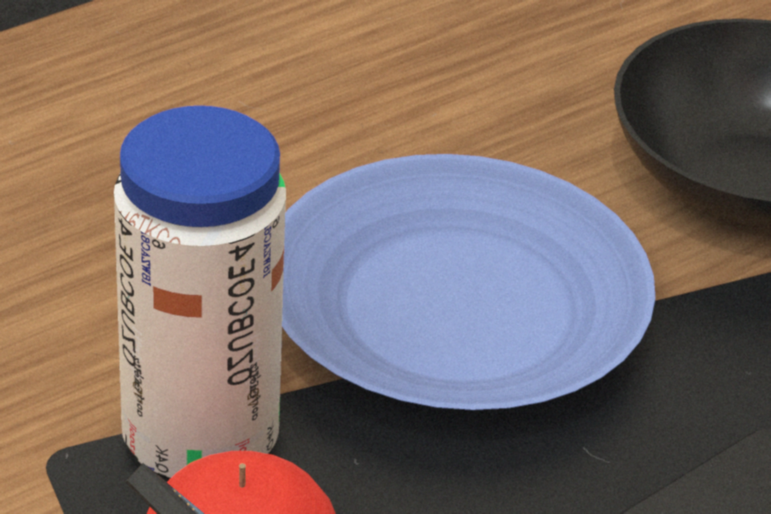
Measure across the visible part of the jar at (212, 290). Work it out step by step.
Real size ≈ 6.4 cm
Edge pixels: (117, 293), (281, 288)
Apparent size = √((281 − 117)² + (293 − 288)²) = 164 px
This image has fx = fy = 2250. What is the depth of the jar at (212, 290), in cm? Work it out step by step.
Depth = focal length × real size / apparent size = 2250 × 6.4 / 164 = 87.8 cm
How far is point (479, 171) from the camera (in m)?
1.066
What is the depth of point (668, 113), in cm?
112.2
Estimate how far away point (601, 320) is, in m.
1.000
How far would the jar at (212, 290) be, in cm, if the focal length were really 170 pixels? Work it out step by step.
Depth = focal length × real size / apparent size = 170 × 6.4 / 164 = 6.6 cm
